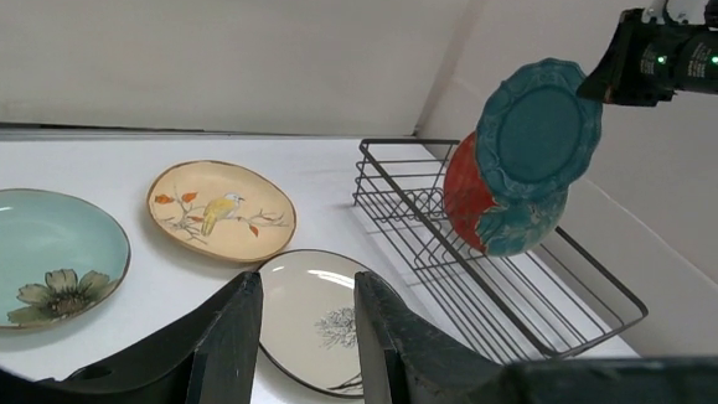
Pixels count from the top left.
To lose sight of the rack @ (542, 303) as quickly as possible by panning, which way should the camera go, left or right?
left
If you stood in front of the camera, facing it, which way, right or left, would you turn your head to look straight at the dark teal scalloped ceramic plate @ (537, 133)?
left
